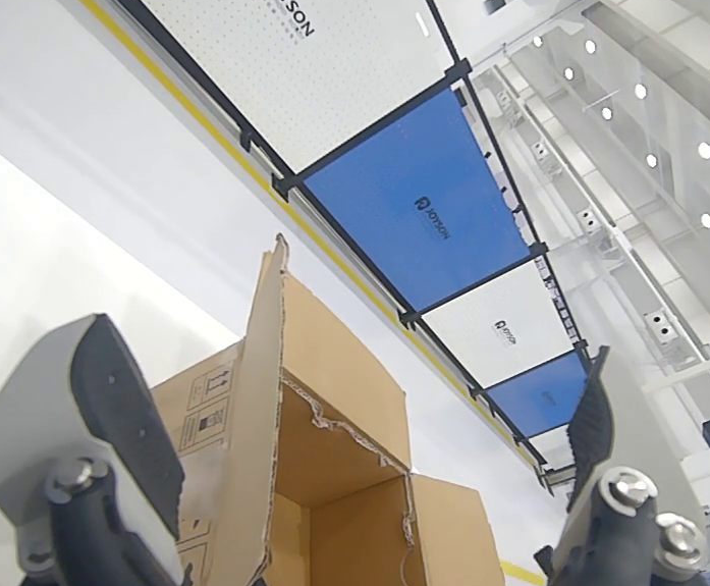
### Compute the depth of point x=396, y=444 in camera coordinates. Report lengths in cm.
59.2cm

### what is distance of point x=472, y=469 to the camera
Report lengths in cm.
337.3cm

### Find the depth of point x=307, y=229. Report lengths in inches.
111.5in

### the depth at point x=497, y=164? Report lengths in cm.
277.0cm

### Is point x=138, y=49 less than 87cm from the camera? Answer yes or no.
no

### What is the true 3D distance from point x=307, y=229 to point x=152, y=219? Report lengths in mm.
1235mm

